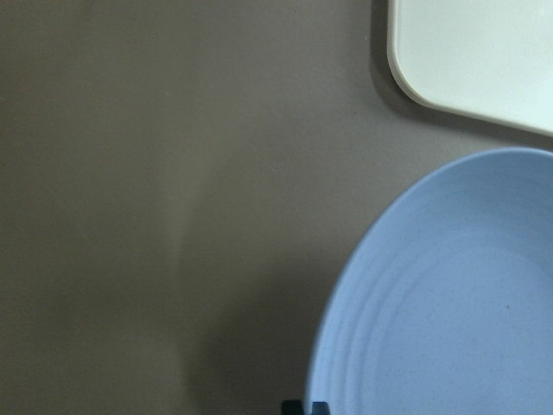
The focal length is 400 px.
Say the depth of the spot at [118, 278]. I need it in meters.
0.192

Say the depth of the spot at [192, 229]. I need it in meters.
0.204

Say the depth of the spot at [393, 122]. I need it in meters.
0.248

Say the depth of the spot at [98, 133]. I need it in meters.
0.196

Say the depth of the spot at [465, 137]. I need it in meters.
0.267

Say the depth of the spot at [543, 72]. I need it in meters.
0.298

